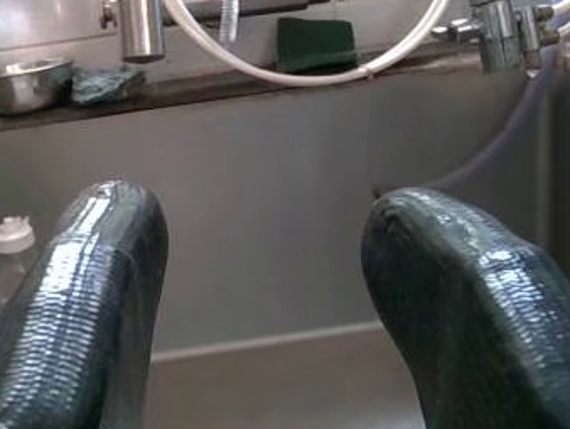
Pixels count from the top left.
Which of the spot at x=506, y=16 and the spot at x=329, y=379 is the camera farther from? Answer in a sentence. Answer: In this photo, of the spot at x=506, y=16 and the spot at x=329, y=379, the more distant one is the spot at x=329, y=379.
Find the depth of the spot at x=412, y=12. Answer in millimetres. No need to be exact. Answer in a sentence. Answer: The spot at x=412, y=12 appears at a camera distance of 566 mm.
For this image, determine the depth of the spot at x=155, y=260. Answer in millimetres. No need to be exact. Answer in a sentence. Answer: The spot at x=155, y=260 has a depth from the camera of 95 mm.
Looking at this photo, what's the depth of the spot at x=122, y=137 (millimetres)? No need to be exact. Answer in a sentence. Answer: The spot at x=122, y=137 lies at roughly 509 mm from the camera.
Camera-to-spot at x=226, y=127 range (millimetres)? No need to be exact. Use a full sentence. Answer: The distance between the camera and the spot at x=226, y=127 comes out to 516 mm.
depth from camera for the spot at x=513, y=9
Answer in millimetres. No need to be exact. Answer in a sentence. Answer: The distance between the lens and the spot at x=513, y=9 is 399 mm.
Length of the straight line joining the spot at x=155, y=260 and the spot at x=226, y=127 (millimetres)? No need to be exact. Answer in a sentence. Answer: The spot at x=226, y=127 lies at a distance from the spot at x=155, y=260 of about 429 mm.
